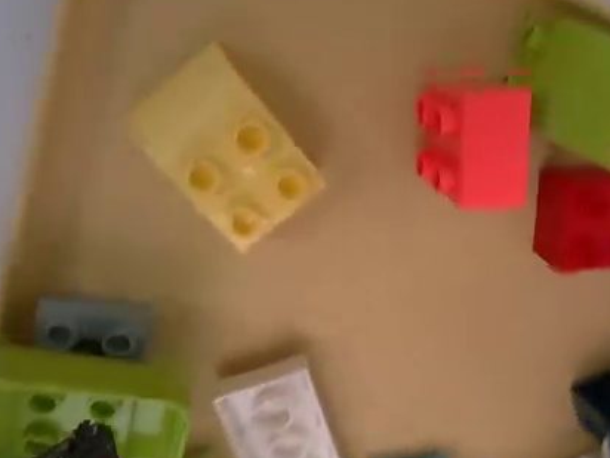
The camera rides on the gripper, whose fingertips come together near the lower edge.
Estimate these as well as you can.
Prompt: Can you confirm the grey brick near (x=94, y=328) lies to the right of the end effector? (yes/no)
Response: no

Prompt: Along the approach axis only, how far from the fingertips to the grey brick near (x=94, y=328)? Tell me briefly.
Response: The grey brick near (x=94, y=328): 7.1 cm.

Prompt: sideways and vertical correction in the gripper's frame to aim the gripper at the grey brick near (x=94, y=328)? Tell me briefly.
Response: It's 8.4 cm left and 2.3 cm down.

